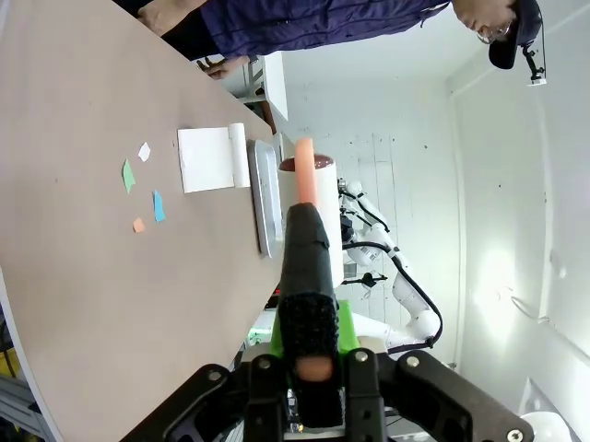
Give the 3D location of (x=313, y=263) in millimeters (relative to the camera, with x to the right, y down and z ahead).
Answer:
(4, 9, 117)

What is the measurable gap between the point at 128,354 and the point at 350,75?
409.4cm

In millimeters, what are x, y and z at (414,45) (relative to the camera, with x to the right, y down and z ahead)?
(1174, -2007, 2935)

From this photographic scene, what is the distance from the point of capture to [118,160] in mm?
333

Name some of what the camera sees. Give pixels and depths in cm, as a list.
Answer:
- lint roller [306,184]: 17.5 cm

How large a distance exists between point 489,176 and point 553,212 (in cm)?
111.2

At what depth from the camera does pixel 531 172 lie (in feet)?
7.538

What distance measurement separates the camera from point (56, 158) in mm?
234

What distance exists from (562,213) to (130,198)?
2658mm

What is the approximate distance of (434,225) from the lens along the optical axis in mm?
3938

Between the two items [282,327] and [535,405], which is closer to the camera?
[282,327]

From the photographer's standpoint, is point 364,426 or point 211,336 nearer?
point 364,426

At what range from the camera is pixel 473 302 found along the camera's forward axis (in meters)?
3.632

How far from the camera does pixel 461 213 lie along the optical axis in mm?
3843

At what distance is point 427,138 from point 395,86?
30.72 inches

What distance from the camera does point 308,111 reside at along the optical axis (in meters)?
4.049

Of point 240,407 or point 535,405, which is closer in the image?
point 240,407

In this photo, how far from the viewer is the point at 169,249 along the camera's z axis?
0.446m
